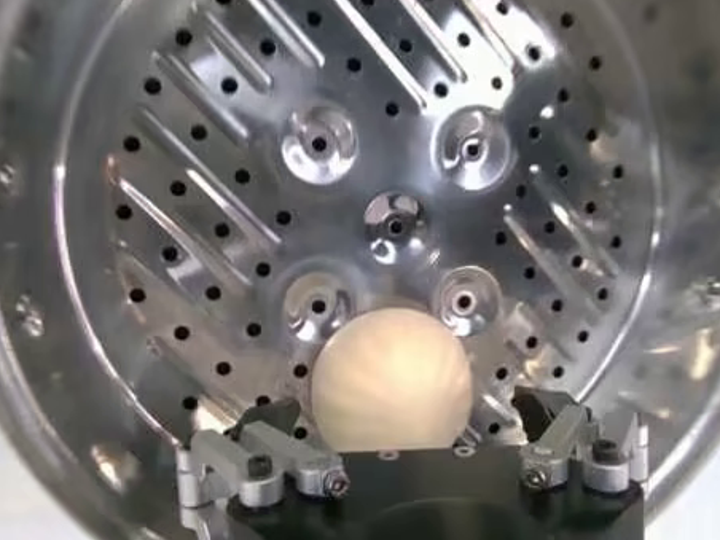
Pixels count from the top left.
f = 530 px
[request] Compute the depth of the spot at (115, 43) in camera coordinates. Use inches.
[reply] roughly 8.0 inches
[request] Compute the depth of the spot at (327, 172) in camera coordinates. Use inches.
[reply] roughly 9.3 inches
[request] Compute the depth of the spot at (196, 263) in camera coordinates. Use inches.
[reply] roughly 9.2 inches
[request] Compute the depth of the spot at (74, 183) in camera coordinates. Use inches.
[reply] roughly 8.2 inches
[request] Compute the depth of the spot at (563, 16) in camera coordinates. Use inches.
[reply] roughly 9.6 inches
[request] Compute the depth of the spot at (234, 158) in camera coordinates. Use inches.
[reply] roughly 9.0 inches
